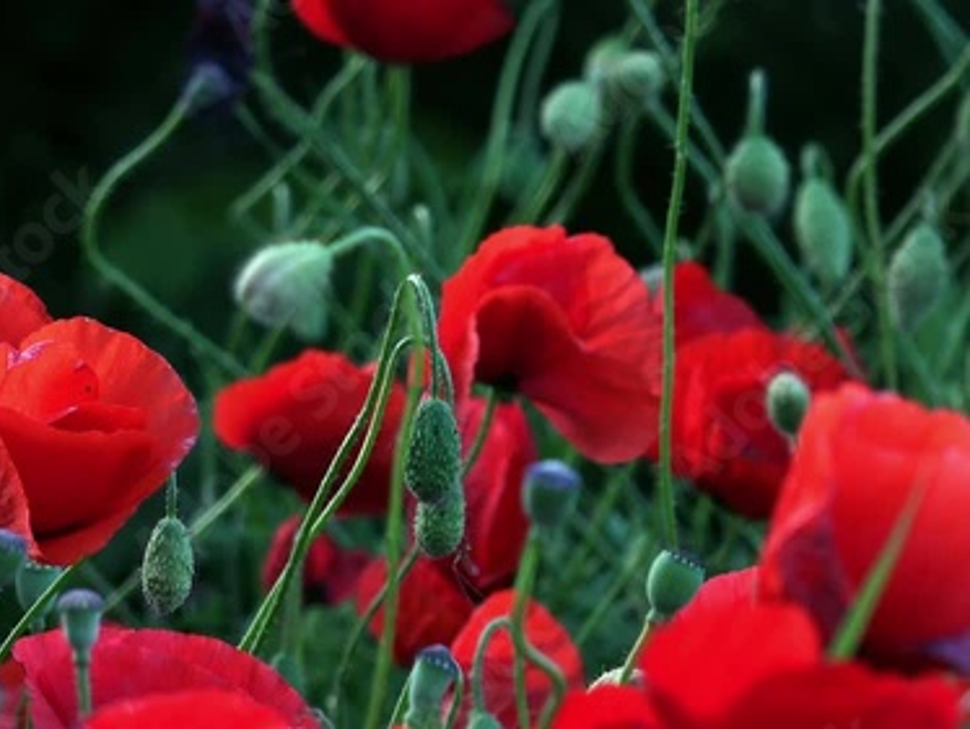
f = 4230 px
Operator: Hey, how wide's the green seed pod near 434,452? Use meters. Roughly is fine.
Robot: Approx. 0.01 m
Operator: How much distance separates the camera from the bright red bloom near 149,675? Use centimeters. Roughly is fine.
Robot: Approx. 79 cm
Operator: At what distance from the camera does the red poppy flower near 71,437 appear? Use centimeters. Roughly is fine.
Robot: Approx. 85 cm
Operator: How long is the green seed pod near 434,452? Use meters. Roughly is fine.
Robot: Approx. 0.02 m
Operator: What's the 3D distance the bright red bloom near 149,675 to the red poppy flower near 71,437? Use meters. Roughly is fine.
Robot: Approx. 0.08 m
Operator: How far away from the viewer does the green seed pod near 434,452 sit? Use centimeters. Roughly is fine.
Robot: Approx. 88 cm
